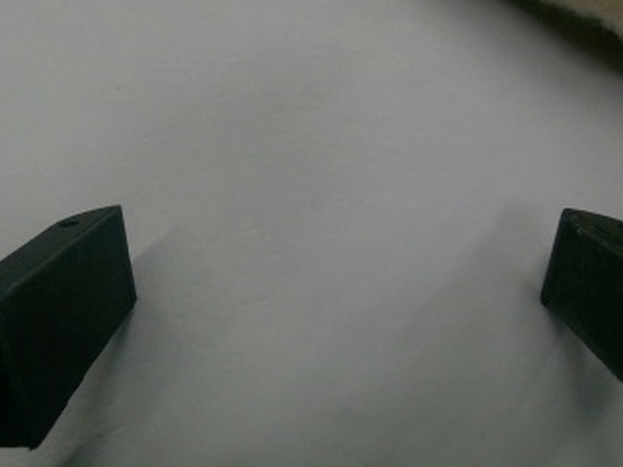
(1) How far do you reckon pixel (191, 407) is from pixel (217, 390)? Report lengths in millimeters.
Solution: 6 millimeters.
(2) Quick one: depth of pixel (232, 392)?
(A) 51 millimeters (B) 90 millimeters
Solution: (B) 90 millimeters
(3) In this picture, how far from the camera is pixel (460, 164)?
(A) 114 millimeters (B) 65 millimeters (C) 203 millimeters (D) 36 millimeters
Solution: (A) 114 millimeters
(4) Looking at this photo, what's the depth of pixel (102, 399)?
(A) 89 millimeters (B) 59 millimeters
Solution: (A) 89 millimeters
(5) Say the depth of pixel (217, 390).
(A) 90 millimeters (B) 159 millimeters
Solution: (A) 90 millimeters
